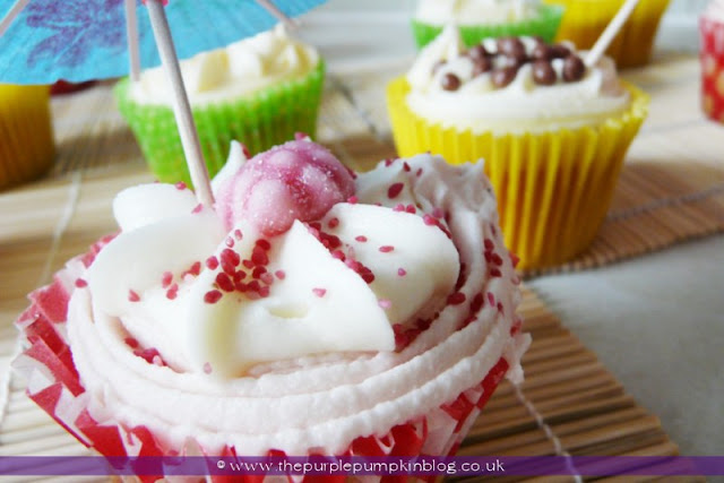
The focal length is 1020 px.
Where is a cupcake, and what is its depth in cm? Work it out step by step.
Pixel: (523, 134)
Edges: (419, 57), (611, 195)
Size in the image = √((611 - 419)² + (195 - 57)²) = 236 px
Physical size ≈ 5.7 cm
Distance from the camera = focal length · physical size / size in the image = 1020 · 5.7 / 236 = 24.6 cm
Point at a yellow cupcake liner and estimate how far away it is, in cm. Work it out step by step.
Pixel: (534, 174)
Edges: (394, 134), (611, 197)
Size in the image = √((611 - 394)² + (197 - 134)²) = 226 px
Physical size ≈ 5.5 cm
Distance from the camera = focal length · physical size / size in the image = 1020 · 5.5 / 226 = 24.8 cm
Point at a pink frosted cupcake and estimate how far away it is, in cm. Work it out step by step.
Pixel: (282, 312)
Edges: (15, 362), (517, 281)
Size in the image = √((517 - 15)² + (362 - 281)²) = 508 px
Physical size ≈ 8.4 cm
Distance from the camera = focal length · physical size / size in the image = 1020 · 8.4 / 508 = 16.9 cm
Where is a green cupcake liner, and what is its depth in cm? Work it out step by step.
Pixel: (223, 123)
Edges: (137, 139), (320, 103)
Size in the image = √((320 - 137)² + (139 - 103)²) = 187 px
Physical size ≈ 5.3 cm
Distance from the camera = focal length · physical size / size in the image = 1020 · 5.3 / 187 = 28.9 cm
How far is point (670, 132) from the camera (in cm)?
32.7
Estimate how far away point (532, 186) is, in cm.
24.8
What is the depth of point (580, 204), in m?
0.253
